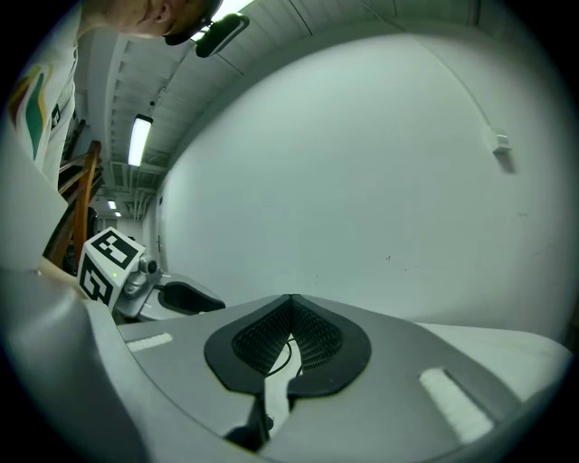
### Range to the spot at (393, 307)? A rough figure will do. Don't use digits.
thirty-four centimetres

### The spot at (332, 204) — depth? A rough figure will do. Don't use digits.
forty-five centimetres

### What depth does the camera see the spot at (181, 291) at? A rough figure will do. Don't use digits.
sixteen centimetres

### Tell me the distance from the viewpoint to the spot at (312, 244). A rough figure will do. Don't use digits.
forty-nine centimetres

### Is the spot at (328, 222) in front of the spot at (226, 289), as seen from the camera? True or false?
true

### How far is the spot at (317, 118) from where the picture was taken? A rough figure will do. Don't use digits.
forty-seven centimetres

